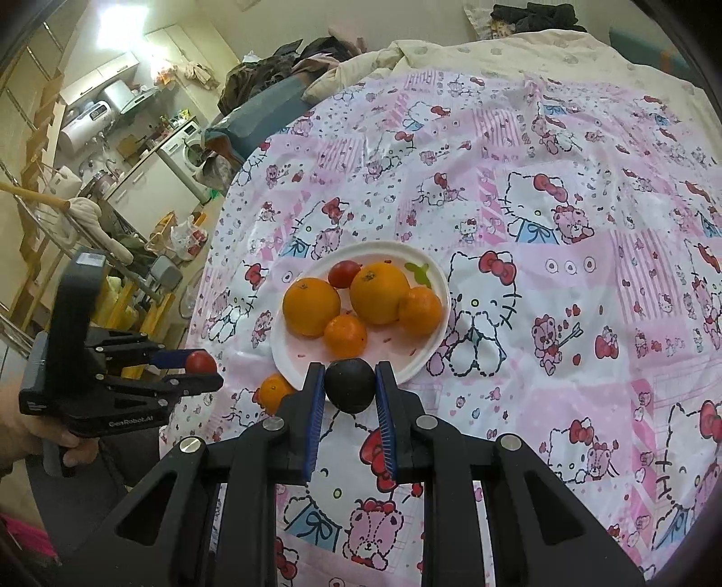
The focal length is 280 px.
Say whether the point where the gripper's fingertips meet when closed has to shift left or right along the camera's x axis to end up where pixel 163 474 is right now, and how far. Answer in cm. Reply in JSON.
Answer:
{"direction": "left", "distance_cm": 4.8}

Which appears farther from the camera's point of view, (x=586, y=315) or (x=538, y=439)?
(x=586, y=315)

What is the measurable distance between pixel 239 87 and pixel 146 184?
183.7 cm

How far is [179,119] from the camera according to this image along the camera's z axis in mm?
2067

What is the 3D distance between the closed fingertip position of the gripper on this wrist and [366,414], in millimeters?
131

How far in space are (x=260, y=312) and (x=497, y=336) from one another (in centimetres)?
28.8

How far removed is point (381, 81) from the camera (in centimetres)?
59.9

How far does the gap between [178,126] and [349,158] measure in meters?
2.80

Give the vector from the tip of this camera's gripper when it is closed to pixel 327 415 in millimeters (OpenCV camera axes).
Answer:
(-22, 74, 124)

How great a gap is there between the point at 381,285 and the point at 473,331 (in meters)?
0.10

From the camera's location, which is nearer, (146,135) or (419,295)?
(419,295)

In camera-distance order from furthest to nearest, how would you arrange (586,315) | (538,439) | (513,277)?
1. (513,277)
2. (586,315)
3. (538,439)

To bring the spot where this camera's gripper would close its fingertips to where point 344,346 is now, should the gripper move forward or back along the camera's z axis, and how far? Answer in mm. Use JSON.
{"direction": "forward", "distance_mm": 133}

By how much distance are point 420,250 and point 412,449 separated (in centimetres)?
25.8

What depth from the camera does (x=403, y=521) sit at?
6.41 inches

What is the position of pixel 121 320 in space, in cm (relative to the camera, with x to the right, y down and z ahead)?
(-144.1, 12.6, 132.2)

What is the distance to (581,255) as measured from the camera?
20.7 centimetres

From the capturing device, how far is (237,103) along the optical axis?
0.74m

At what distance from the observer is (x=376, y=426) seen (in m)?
0.23

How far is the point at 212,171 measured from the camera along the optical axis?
0.77 meters

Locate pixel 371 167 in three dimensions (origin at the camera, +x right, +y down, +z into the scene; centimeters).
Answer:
(4.0, -24.3, 46.6)

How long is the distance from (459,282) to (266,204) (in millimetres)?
390

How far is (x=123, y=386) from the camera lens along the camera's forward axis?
13.9 centimetres

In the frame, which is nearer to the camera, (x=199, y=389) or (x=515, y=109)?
(x=199, y=389)

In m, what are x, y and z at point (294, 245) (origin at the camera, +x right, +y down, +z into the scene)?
(-0.080, -0.081, 0.396)

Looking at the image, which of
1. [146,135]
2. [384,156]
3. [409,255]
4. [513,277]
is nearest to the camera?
[513,277]

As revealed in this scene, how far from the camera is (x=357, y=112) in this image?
56.7 cm
